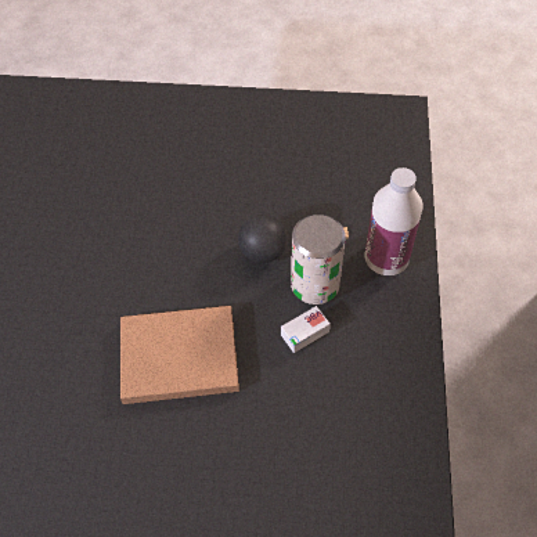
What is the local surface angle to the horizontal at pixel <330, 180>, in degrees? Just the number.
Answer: 0
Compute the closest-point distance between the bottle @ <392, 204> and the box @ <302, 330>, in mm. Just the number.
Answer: 106
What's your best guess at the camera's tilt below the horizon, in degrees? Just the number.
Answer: 58
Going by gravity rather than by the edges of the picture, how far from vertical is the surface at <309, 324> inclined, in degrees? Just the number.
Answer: 89
